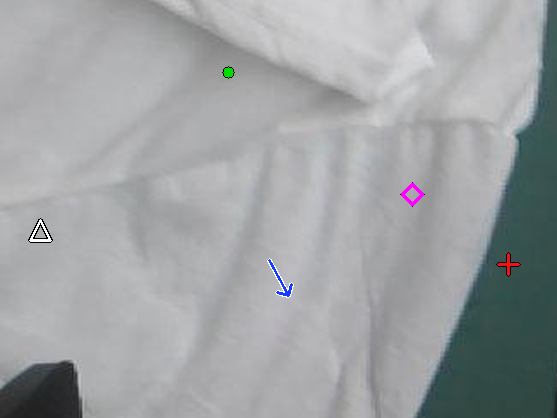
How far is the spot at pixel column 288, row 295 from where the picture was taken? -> 312 millimeters
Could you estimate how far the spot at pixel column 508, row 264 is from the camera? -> 313 millimeters
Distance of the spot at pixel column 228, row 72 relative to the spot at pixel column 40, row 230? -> 91 millimeters
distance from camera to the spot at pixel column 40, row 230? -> 314 millimeters
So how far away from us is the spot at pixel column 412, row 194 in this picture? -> 315 millimeters
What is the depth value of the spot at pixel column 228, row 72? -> 318 millimeters
